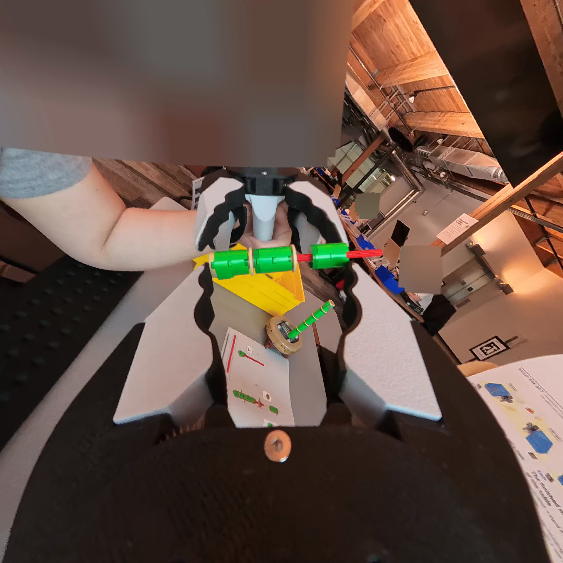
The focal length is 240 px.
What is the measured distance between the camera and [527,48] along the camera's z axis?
210.1 centimetres

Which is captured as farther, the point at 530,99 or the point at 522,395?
the point at 530,99

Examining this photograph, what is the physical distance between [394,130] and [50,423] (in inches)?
143.30

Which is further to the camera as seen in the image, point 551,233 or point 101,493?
point 551,233

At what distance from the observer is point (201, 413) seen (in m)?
0.07

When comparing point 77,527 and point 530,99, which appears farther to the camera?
point 530,99

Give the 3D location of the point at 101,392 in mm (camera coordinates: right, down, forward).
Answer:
(-49, 30, 65)

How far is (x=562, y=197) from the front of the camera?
141.15 inches

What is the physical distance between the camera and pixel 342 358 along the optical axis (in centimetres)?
7.4

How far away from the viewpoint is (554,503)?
29.9 cm

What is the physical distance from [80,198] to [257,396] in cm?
41.1

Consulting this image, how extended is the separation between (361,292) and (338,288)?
3.60m

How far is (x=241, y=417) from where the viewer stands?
38.7 centimetres

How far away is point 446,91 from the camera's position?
14.435ft

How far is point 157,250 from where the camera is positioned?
38.2cm

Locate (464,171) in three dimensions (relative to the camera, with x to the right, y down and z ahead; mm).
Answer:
(3273, -1966, 4229)

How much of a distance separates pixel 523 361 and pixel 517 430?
123 mm
